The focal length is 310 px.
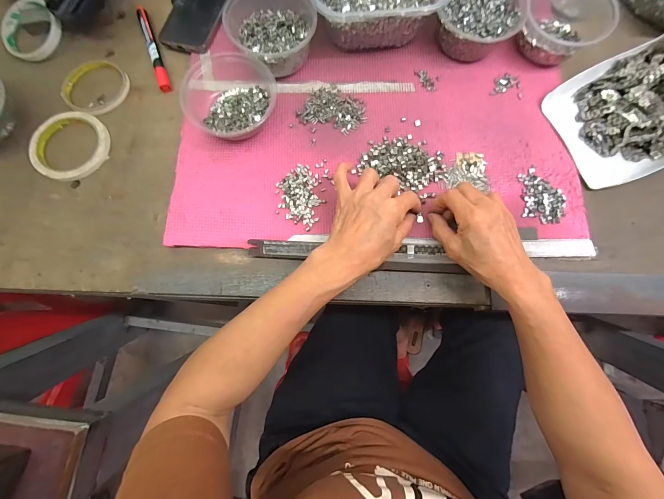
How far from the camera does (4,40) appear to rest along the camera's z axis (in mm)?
434

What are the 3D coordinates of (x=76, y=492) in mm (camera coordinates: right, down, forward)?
(-316, 299, 382)

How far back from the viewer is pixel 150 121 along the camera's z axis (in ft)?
1.381

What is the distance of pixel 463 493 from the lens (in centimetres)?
37.7

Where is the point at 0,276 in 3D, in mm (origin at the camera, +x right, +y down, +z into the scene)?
(-399, 32, 370)

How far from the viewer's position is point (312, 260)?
0.310m

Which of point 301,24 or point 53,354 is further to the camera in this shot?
point 53,354

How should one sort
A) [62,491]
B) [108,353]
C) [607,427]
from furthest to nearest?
1. [108,353]
2. [62,491]
3. [607,427]

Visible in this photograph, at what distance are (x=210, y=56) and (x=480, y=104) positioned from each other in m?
0.383

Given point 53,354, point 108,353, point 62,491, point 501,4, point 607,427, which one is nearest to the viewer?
point 607,427

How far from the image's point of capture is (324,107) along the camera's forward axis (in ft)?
1.349

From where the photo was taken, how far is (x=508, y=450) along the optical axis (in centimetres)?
47.3

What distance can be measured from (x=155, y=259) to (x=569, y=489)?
51.5 centimetres

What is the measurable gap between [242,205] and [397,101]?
0.253 m

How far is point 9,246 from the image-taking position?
383mm

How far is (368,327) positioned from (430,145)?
1.108 feet

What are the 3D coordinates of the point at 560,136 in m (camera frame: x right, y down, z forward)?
(0.307, -0.152, 0.407)

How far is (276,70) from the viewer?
0.405 meters

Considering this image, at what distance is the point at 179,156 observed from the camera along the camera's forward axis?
400 mm

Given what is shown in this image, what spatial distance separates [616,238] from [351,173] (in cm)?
35.1

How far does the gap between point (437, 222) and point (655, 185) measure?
0.999 feet

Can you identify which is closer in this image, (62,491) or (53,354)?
(62,491)

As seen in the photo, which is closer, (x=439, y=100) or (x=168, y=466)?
(x=168, y=466)
